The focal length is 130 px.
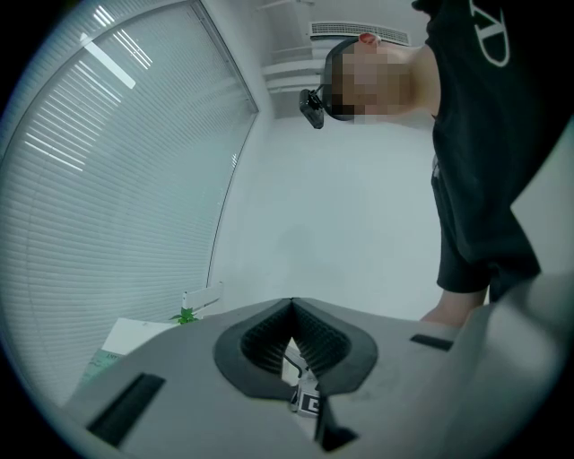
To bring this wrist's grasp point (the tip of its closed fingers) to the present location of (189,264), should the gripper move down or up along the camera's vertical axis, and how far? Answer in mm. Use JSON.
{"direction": "down", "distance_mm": 144}

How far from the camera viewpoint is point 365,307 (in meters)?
0.721

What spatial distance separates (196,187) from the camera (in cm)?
63.6

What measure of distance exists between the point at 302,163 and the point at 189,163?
786mm

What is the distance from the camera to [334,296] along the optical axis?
782 mm

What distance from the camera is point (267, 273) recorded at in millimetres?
910

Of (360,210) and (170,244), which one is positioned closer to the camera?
(170,244)

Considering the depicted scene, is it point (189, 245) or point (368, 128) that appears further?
point (368, 128)

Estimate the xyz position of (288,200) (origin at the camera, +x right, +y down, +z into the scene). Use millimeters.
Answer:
(6, -215, 976)

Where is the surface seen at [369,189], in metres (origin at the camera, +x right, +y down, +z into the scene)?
(0.588, -0.286, 0.856)

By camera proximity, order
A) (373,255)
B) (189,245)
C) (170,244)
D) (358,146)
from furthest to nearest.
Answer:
(358,146)
(373,255)
(189,245)
(170,244)

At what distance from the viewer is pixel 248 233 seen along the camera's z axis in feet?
3.287

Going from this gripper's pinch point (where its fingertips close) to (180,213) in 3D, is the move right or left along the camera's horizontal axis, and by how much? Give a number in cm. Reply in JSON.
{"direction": "left", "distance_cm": 54.2}

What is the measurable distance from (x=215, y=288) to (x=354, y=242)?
96.0 centimetres

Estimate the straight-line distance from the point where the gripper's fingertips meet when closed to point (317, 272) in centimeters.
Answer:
78.3

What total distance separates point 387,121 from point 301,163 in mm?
1016

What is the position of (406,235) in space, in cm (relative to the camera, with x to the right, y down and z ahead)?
(81.2, 3.9, 74.4)

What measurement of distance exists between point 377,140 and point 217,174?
4.217 ft

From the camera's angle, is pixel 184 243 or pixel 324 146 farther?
pixel 324 146

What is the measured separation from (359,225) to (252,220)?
766 millimetres

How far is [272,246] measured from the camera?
3.082ft

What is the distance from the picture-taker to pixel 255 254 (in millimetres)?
960

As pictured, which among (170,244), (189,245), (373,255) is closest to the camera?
(170,244)

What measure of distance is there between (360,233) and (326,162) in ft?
1.949

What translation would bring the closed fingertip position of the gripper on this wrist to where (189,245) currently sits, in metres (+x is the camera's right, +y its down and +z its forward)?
(-0.540, 0.032, 0.530)

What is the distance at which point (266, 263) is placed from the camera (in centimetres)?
92.6

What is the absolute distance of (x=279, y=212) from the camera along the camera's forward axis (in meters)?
0.976
